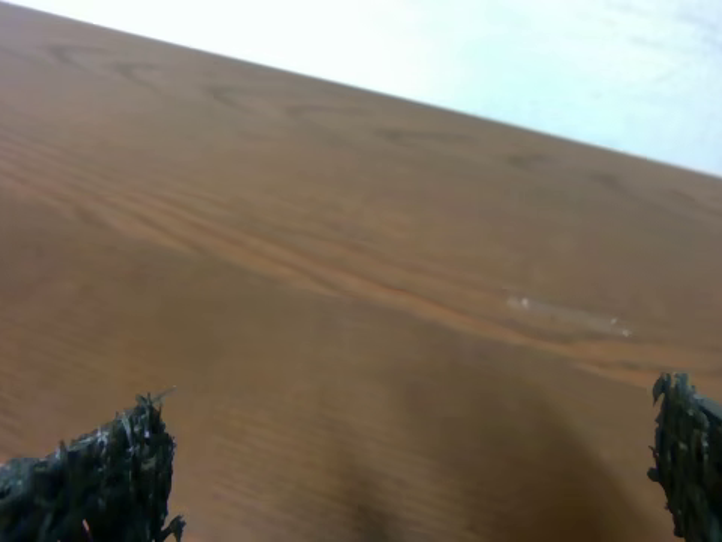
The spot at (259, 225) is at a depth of 36.2 cm.
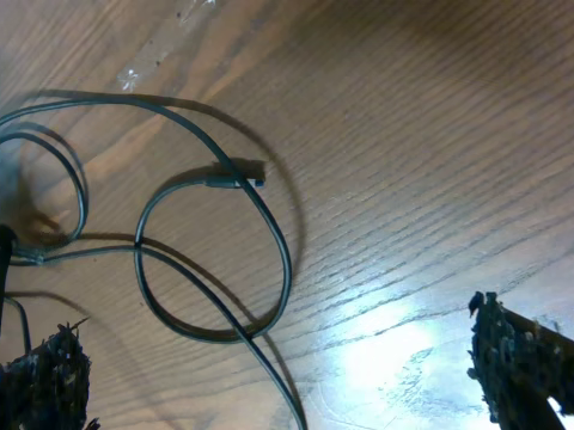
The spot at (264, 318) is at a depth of 24.3 cm.
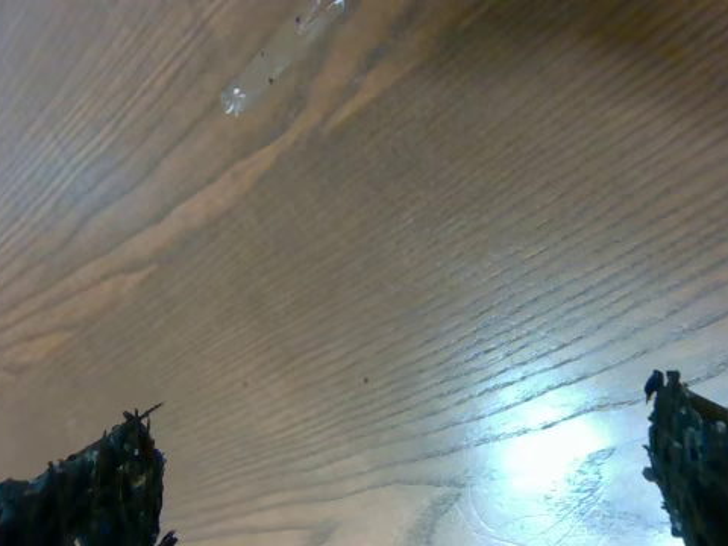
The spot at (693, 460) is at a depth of 7.3 cm.
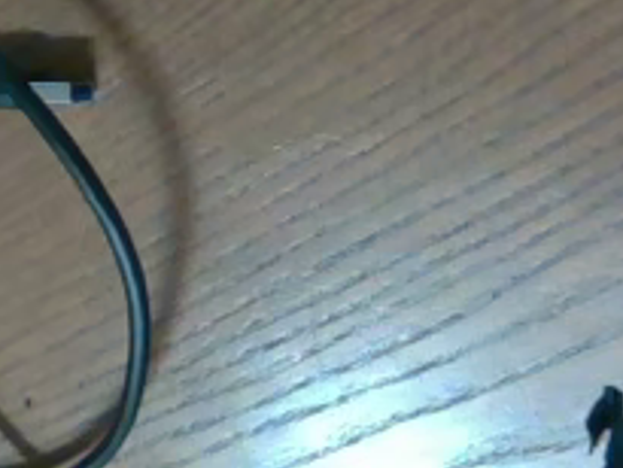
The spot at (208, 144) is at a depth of 21.7 cm.
